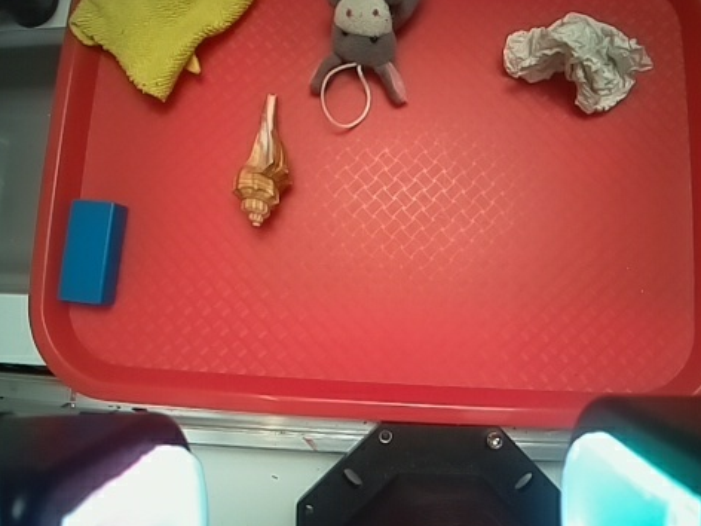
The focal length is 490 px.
Depth to the point at [425, 275], please. I need it in cm. Digits only.
27.8
how far is it the golden-brown spiral seashell near [263, 167] to the point at [383, 245]
I need it in cm. Digits only.
8.0
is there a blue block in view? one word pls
Yes
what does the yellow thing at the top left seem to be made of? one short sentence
It looks like a soft, fuzzy fabric, such as microfiber cloth.
Find the distance between the blue rectangular block near [94, 250] and the camera. I need it in cm. Digits only.
28.0
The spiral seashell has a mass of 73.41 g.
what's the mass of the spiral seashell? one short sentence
The spiral seashell has a mass of 73.41 g.
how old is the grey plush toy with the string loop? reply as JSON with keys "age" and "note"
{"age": null, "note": "can't tell the toy's age from a photo"}
Need depth of the golden-brown spiral seashell near [263, 167] from the camera. I need it in cm. Digits only.
27.0
